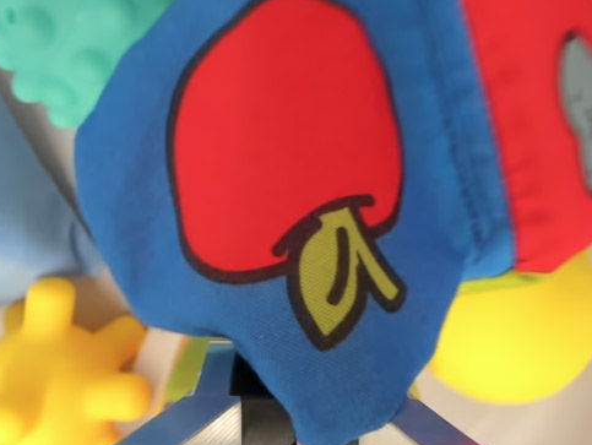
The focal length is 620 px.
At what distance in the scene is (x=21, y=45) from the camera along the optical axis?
149 millimetres

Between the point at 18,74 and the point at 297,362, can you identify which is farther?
the point at 18,74

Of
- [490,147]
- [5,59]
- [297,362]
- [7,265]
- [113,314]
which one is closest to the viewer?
[297,362]

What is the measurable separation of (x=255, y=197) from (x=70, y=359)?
0.14 m

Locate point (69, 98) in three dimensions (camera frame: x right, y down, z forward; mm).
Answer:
(-58, -32, 159)

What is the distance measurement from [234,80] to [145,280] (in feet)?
0.11

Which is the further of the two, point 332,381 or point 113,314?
point 113,314

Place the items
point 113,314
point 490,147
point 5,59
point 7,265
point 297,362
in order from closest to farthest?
point 297,362
point 490,147
point 5,59
point 7,265
point 113,314

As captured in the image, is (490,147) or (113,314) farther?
(113,314)

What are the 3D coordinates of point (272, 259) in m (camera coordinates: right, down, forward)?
(-0.003, 0.005, 0.091)

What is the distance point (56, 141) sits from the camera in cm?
22.1

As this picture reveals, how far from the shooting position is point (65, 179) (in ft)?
0.74

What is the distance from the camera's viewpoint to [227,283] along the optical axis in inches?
3.55

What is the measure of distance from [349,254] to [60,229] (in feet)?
0.47

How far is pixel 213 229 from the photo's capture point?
9.2 centimetres

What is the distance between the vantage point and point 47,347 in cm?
20.7

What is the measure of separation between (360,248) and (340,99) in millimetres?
25

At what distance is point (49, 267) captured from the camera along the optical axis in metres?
0.21

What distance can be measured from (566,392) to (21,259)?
207 mm

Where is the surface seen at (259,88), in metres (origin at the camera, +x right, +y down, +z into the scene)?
(-0.006, -0.021, 0.096)

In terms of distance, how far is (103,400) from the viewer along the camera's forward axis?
204 millimetres

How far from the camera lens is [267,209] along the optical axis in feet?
0.30

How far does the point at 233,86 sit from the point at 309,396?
0.05 m
